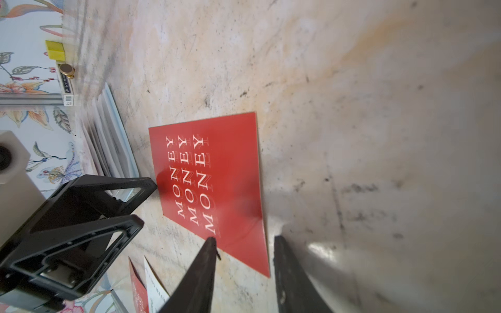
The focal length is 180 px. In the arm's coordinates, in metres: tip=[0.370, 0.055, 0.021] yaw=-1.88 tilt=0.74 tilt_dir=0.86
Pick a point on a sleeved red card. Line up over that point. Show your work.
Sleeved red card: at (206, 155)
Where the gripper would land: (259, 237)
Offset right in the image ≈ -0.047 m
Offset up in the image ≈ 0.039 m
Image right, in the arm's axes = (cos(yaw), sin(yaw)) = (cos(-1.88), sin(-1.88)) = (-0.304, -0.953)
Image up, in the arm's axes = (-sin(yaw), cos(yaw)) = (0.953, -0.304)
Move = offset right × image right + offset up × image up = -0.047 × (-0.304, -0.953) + 0.039 × (0.953, -0.304) = (0.051, 0.033) m
Goal = tip + move = (0.370, 0.055) + (0.051, 0.033) = (0.421, 0.088) m
Distance to move = √(0.051² + 0.033²) = 0.061 m
Lined up before moving (within 0.02 m)? 0.061 ≥ 0.02, so no
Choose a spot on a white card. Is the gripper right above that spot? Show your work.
White card: at (159, 297)
Where the gripper would land: (259, 237)
Offset right in the image ≈ -0.174 m
Offset up in the image ≈ -0.177 m
Image right, in the arm's axes = (cos(yaw), sin(yaw)) = (cos(-1.88), sin(-1.88)) = (-0.304, -0.953)
Image up, in the arm's axes = (-sin(yaw), cos(yaw)) = (0.953, -0.304)
Move = offset right × image right + offset up × image up = -0.174 × (-0.304, -0.953) + (-0.177) × (0.953, -0.304) = (-0.116, 0.220) m
Goal = tip + move = (0.370, 0.055) + (-0.116, 0.220) = (0.254, 0.275) m
Distance to move = √((-0.116)² + 0.220²) = 0.249 m
Lined up (within 0.02 m)? 0.249 ≥ 0.02, so no
